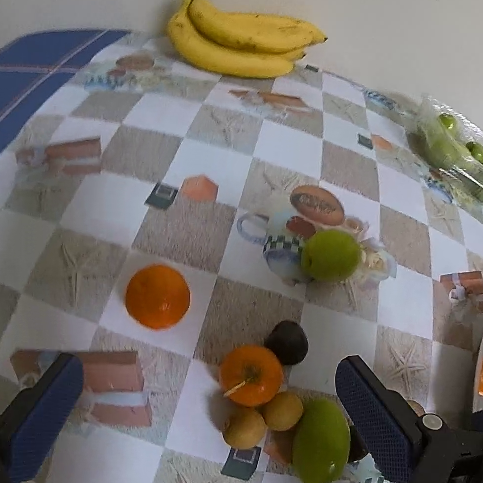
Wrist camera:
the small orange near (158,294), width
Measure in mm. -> 38 millimetres
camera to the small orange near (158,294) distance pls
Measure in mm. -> 170 millimetres
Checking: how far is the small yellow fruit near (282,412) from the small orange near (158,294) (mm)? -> 100 millimetres
